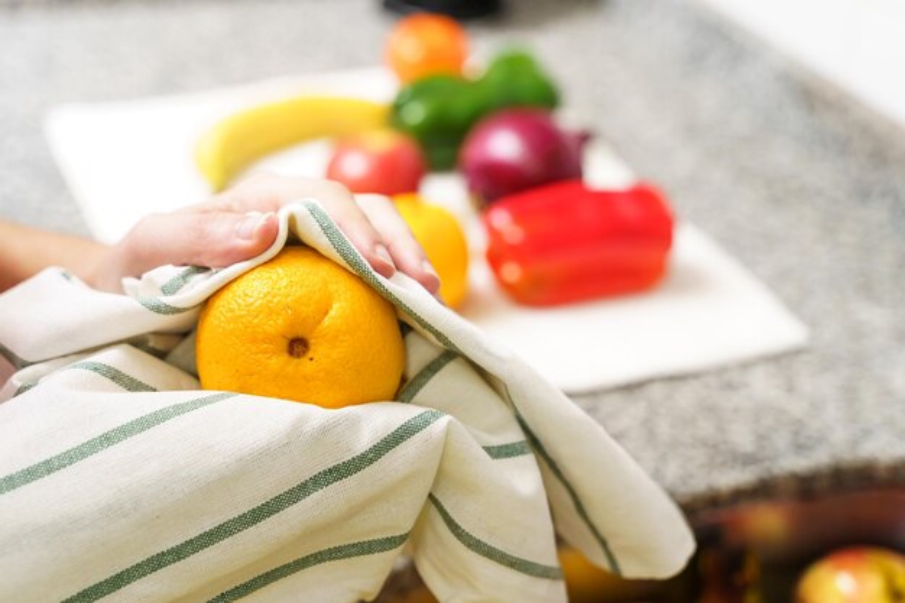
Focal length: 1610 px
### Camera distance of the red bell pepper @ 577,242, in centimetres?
Approximately 95.9 cm.

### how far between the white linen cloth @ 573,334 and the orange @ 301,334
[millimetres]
They're about 283 mm apart.

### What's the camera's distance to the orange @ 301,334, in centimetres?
69.3 cm.

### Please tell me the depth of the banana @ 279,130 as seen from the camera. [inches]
About 43.9 in.

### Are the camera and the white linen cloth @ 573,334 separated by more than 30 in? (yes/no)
yes

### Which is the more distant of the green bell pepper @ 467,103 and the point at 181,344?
It's the green bell pepper @ 467,103.

